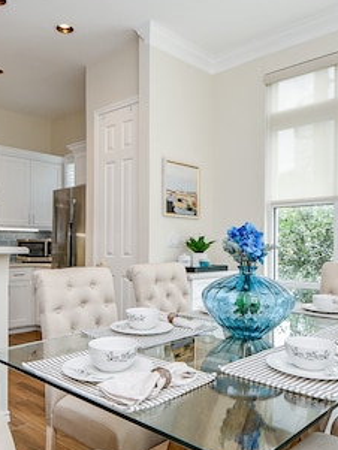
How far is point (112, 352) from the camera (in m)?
1.187
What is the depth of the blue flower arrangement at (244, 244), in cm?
169.5
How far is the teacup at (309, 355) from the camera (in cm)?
121.8
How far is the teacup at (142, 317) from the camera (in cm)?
172.7
